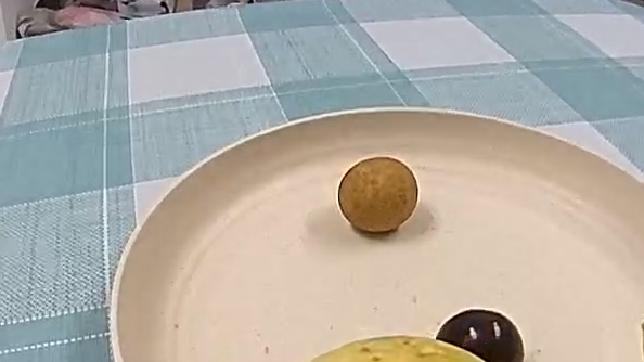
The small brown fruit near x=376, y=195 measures 28 millimetres across.
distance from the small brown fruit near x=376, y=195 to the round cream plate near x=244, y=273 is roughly 53 millimetres
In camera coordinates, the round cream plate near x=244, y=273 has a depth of 223 millimetres.
